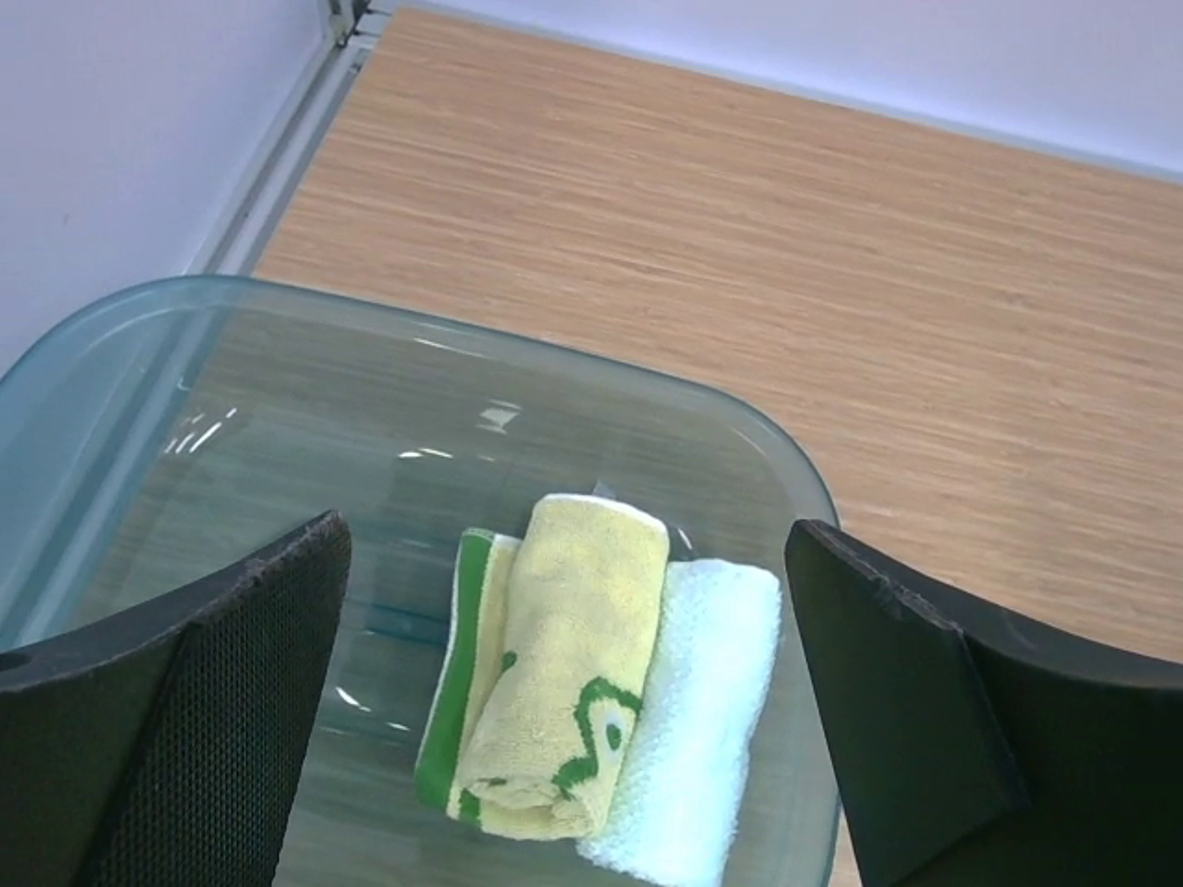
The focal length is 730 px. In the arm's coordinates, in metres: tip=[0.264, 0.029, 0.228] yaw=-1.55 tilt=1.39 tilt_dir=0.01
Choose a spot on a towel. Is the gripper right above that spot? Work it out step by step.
Towel: pixel (544, 753)
Going straight down, the gripper lands at: (542, 678)
Gap right in the picture ≈ 0.001 m
Gap up in the picture ≈ -0.027 m
Picture right, in the arm's axes = (cos(yaw), sin(yaw)) = (cos(-1.55), sin(-1.55)) = (0.021, -1.000)
Picture up, in the arm's axes = (-sin(yaw), cos(yaw)) = (1.000, 0.021)
Move = gap right × picture right + gap up × picture up = 0.001 × (0.021, -1.000) + (-0.027) × (1.000, 0.021) = (-0.027, -0.002) m
Target = tip + move = (0.264, 0.029) + (-0.027, -0.002) = (0.237, 0.027) m
Distance to move = √((-0.027)² + (-0.002)²) = 0.027 m
Lined up (within 0.02 m)? 0.027 ≥ 0.02, so no
